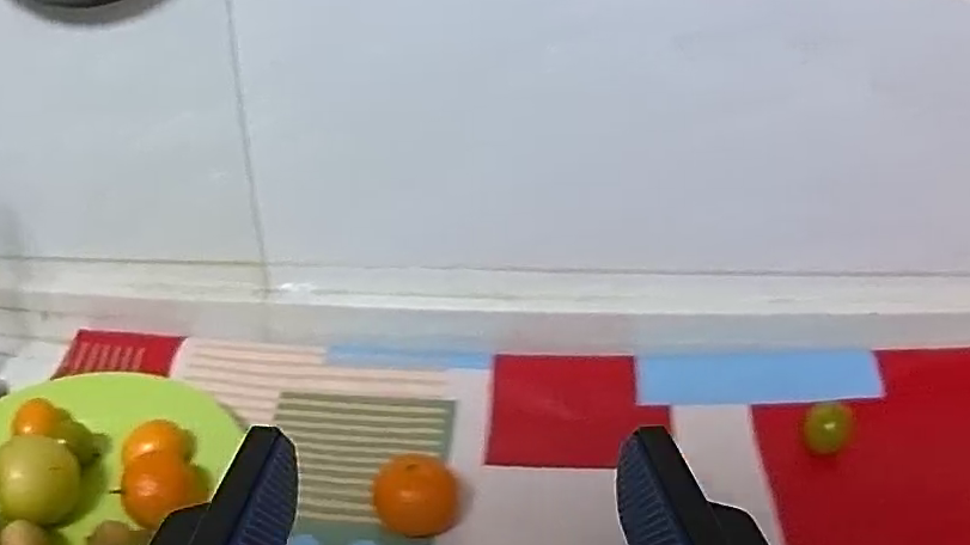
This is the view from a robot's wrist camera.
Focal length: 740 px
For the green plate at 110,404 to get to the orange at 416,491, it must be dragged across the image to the right.
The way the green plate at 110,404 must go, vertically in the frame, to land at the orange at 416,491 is down.
